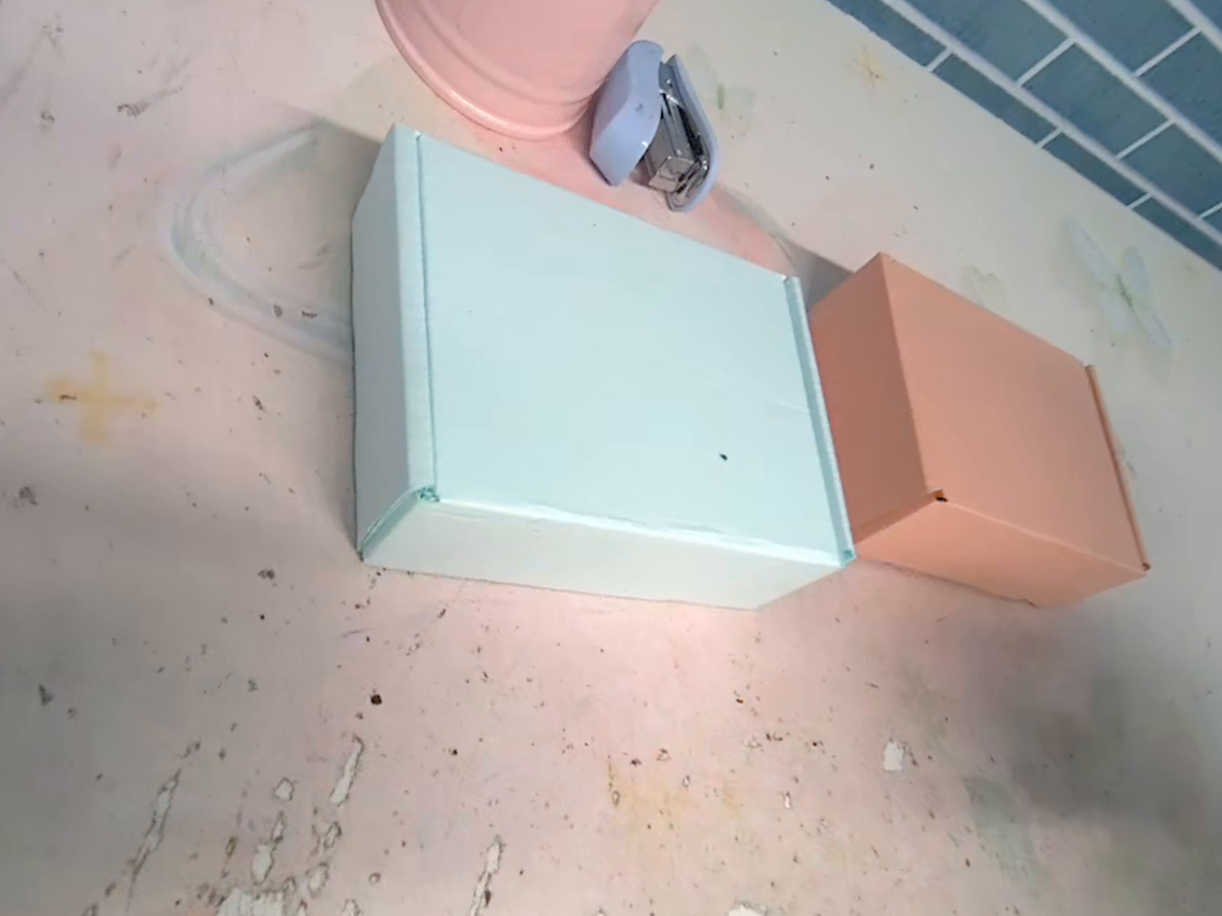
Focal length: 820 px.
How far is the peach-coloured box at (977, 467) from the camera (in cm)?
33.8
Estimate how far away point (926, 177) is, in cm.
46.6
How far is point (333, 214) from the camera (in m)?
0.256
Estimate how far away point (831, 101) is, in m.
0.438
